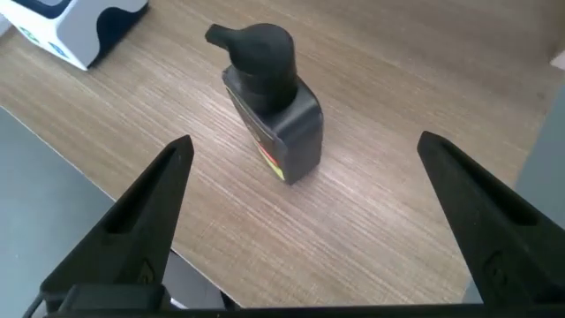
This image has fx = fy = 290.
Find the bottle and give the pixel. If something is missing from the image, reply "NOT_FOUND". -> [274, 97]
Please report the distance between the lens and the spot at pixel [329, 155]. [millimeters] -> 263 millimeters
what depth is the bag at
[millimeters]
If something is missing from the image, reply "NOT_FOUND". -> NOT_FOUND
